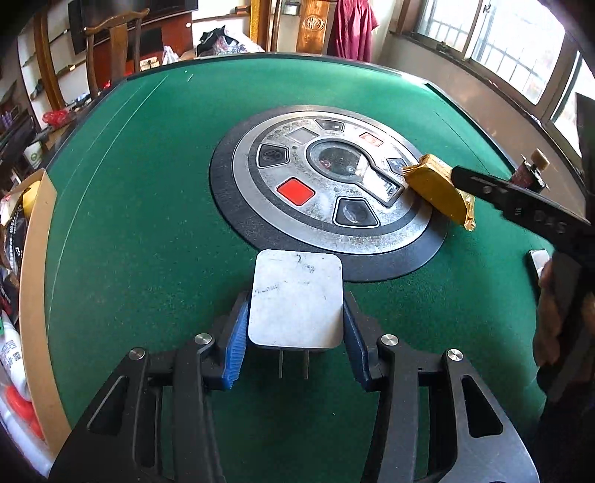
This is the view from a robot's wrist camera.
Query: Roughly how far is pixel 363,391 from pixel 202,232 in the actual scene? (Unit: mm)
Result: Approx. 144 millimeters.
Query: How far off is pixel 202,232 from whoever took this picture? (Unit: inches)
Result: Approx. 5.9 inches.
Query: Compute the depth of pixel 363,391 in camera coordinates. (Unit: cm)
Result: Approx. 10.6 centimeters.
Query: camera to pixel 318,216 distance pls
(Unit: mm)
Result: Approx. 164 millimeters.
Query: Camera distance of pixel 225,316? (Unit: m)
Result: Approx. 0.094 meters.
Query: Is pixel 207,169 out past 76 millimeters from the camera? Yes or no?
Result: Yes.
